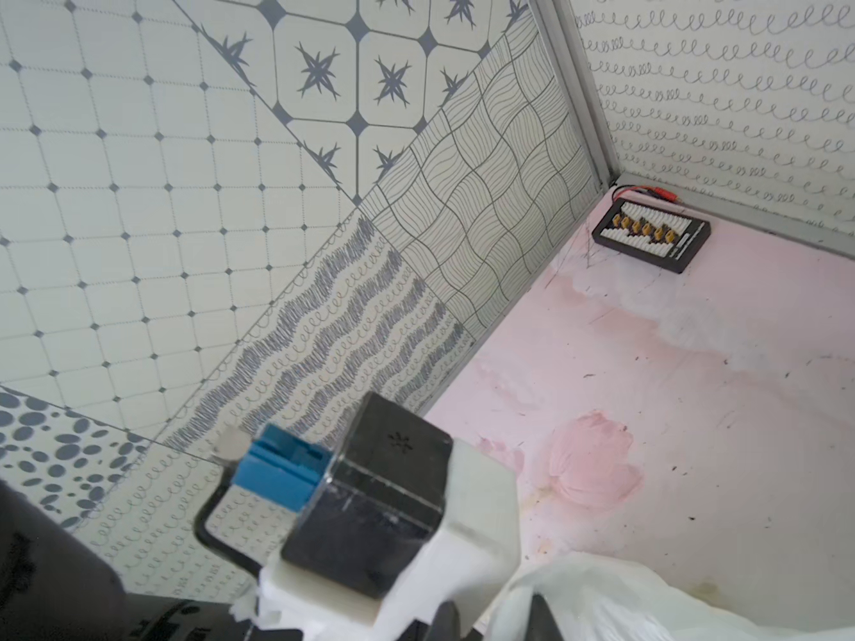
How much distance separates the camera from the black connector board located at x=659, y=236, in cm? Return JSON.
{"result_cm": 56.5}
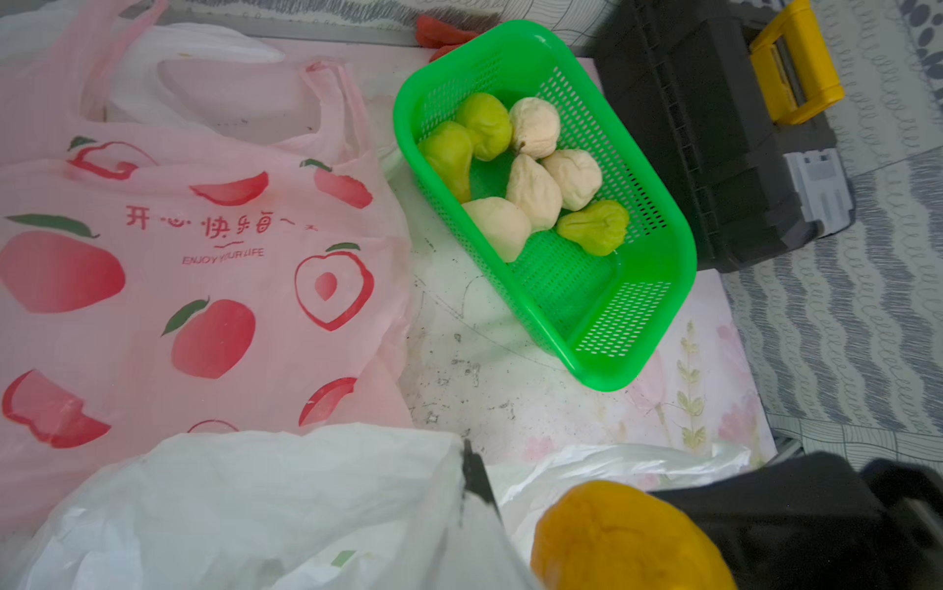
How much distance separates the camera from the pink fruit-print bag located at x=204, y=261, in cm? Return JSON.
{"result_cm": 25.5}
